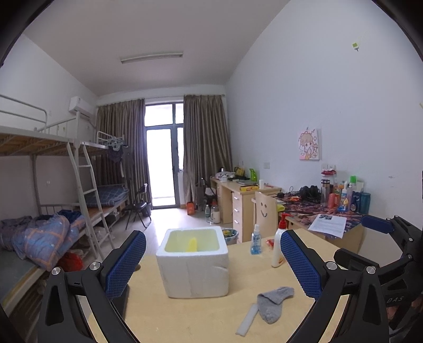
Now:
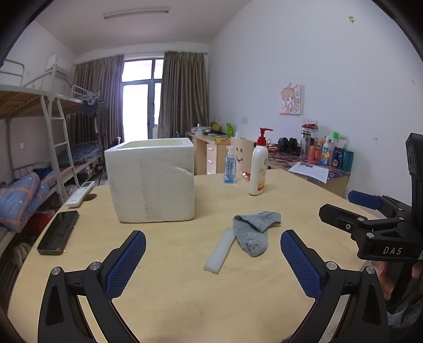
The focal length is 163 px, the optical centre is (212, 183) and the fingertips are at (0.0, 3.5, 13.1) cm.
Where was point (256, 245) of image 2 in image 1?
[272, 317]
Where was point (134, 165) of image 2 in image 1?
[182, 266]
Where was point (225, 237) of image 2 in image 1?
[251, 311]
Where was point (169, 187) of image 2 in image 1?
[208, 277]
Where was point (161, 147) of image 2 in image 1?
[203, 254]
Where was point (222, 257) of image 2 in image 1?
[248, 325]
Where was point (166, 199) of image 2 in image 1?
[206, 285]
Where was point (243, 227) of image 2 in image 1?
[264, 302]
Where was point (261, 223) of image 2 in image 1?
[278, 297]
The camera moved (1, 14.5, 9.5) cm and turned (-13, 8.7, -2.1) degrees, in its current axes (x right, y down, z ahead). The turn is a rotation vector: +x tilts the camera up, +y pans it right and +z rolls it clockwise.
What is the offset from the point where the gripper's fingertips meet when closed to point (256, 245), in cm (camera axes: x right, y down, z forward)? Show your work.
Same point in image 1: (272, 317)
Lens distortion: too large to triangulate
Depth by eye ≈ 24.8 cm
Right of the camera ≈ 7.1 cm
Down from the camera ≈ 10.1 cm
From the fingertips = (right, down, depth) - fingertips = (7.1, 10.1, 24.8) - (0.0, 3.5, 13.1) = (7.1, 6.6, 11.7) cm
Would the fingertips close on that exact spot? no
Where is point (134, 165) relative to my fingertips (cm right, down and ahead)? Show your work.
Same point in image 1: (182, 266)
Lens distortion: too large to triangulate
Depth by eye ≈ 27.6 cm
Right of the camera ≈ -14.4 cm
Down from the camera ≈ -3.5 cm
From the fingertips = (right, down, depth) - fingertips = (-14.4, -3.5, 27.6) - (0.0, 3.5, 13.1) = (-14.4, -7.0, 14.5) cm
Would the fingertips close on that exact spot? no
